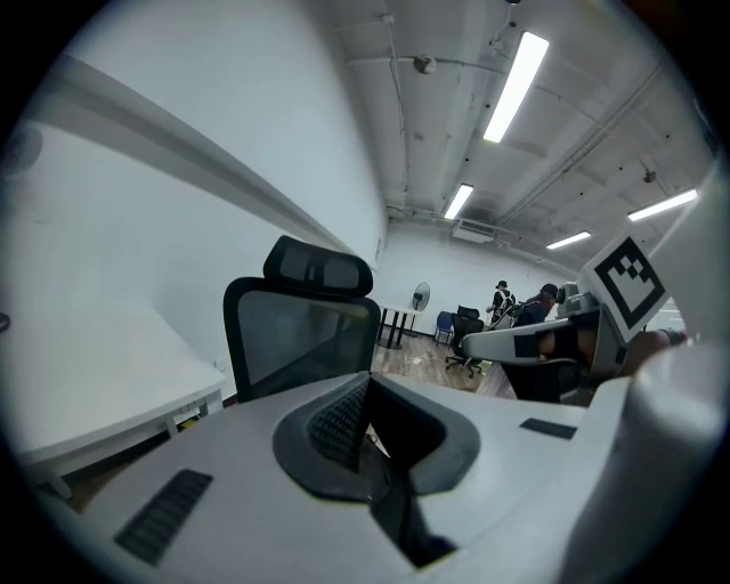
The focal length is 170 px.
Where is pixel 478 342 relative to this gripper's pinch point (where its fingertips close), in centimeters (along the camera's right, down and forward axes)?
(9.3, -0.6, 2.4)

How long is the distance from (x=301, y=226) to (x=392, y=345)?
2.571 meters

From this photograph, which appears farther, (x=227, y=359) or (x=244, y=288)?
(x=227, y=359)

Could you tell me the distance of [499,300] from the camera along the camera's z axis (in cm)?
331.4

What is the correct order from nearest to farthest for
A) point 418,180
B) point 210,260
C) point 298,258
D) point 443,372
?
point 298,258 → point 210,260 → point 443,372 → point 418,180

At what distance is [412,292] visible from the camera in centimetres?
429.8

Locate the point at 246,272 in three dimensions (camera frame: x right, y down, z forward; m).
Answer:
(-0.712, -0.106, 0.915)

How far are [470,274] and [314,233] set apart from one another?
4.033m

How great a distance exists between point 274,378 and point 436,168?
337.4 centimetres

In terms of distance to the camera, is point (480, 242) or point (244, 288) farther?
point (480, 242)

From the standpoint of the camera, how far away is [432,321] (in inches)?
164.81

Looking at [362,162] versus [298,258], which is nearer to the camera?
[298,258]

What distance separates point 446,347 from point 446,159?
358.9 cm

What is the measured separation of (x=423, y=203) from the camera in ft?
11.787

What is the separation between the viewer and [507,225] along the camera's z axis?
336.0 cm

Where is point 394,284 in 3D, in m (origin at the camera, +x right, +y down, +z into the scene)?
(0.745, -0.131, 4.399)

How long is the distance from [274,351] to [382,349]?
252.4cm

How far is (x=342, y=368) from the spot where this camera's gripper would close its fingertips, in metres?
0.534

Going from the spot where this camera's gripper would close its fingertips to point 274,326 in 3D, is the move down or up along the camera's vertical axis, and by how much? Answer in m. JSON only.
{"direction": "down", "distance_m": 0.053}

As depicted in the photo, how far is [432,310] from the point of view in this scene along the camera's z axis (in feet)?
13.741

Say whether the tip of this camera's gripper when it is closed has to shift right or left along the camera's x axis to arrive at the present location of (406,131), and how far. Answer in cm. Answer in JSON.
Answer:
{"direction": "right", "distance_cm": 53.5}

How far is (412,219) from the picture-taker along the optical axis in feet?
13.851

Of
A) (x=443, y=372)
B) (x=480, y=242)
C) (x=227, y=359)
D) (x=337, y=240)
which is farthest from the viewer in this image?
(x=480, y=242)

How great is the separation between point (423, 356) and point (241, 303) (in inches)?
116.39

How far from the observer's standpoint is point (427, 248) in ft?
13.916

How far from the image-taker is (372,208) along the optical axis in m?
2.709

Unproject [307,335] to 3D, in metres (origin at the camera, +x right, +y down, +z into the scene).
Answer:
(-0.183, 0.147, 0.518)
